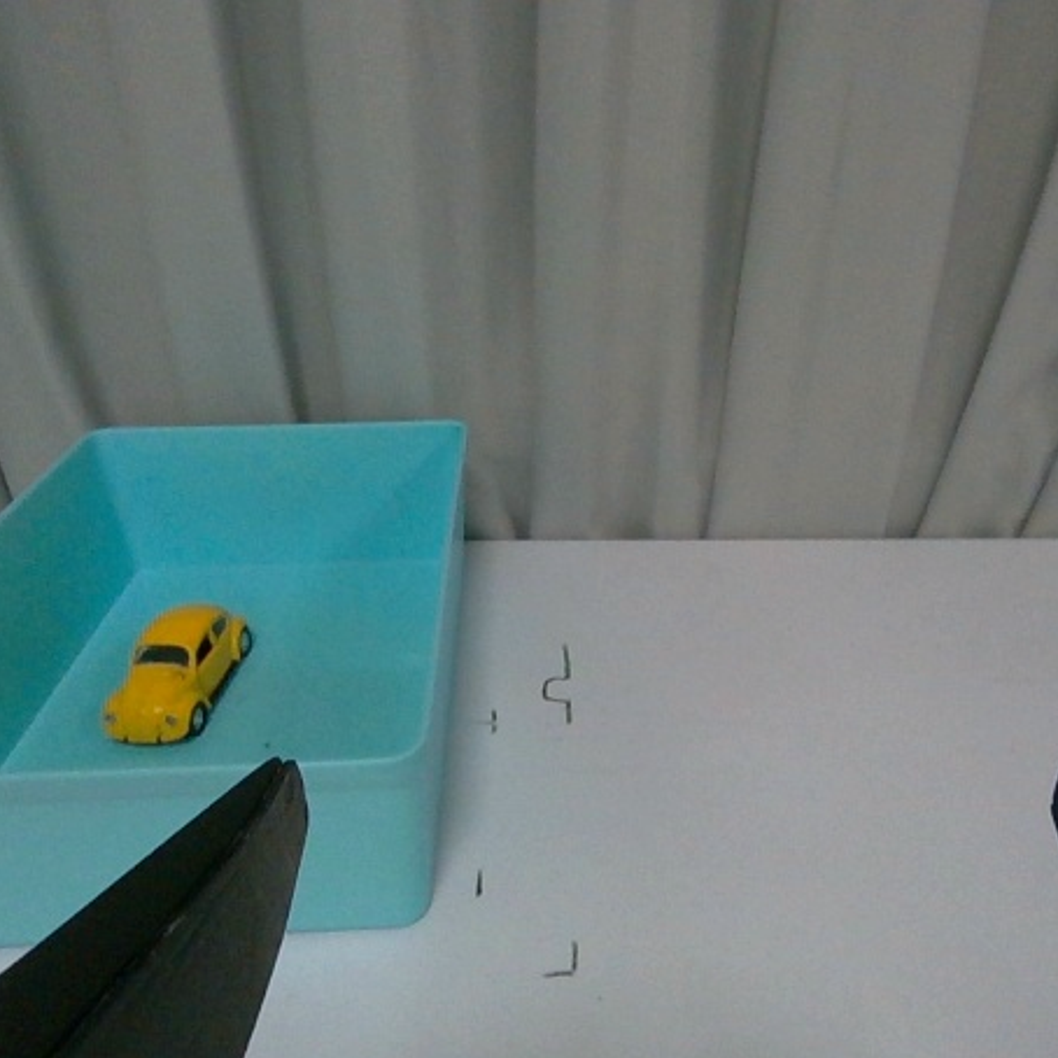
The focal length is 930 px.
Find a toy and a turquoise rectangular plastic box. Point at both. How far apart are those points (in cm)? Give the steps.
Toy: at (192, 649), depth ≈ 47.2 cm
Turquoise rectangular plastic box: at (353, 581), depth ≈ 61.2 cm
Difference in the image plane ≈ 5.8 cm
Depth difference = 61.2 - 47.2 = 14.0 cm
Distance = √(difference in the image plane² + depth difference²) = √(5.8² + 14.0²) = 15.2 cm
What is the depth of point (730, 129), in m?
0.503
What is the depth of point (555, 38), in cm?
46.5
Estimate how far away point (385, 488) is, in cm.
59.1
